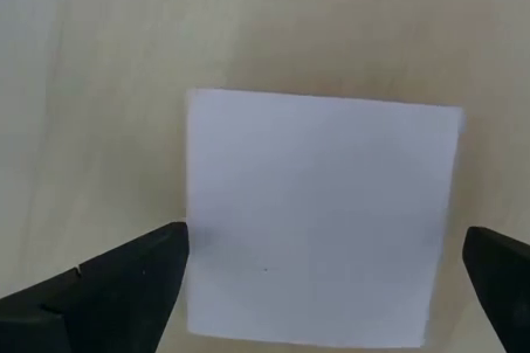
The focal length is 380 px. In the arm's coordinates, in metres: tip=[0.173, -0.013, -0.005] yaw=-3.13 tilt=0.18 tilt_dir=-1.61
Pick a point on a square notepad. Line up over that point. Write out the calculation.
Square notepad: pixel (321, 171)
Where the gripper would land: (323, 232)
Error right in the picture ≈ -0.001 m
Error up in the picture ≈ 0.020 m
Picture right, in the arm's axes = (cos(yaw), sin(yaw)) = (cos(-3.13), sin(-3.13)) = (-1.000, -0.012)
Picture up, in the arm's axes = (-sin(yaw), cos(yaw)) = (0.012, -1.000)
Move = error right * picture right + error up * picture up = -0.001 * (-1.000, -0.012) + 0.020 * (0.012, -1.000) = (0.001, -0.020) m
New position = tip + move = (0.173, -0.013) + (0.001, -0.020) = (0.174, -0.033) m
Distance to move = sqrt(0.001^2 + (-0.020)^2) = 0.02002 m
Lined up to begin with (within 0.02 m)? 0.02002 >= 0.02, so no
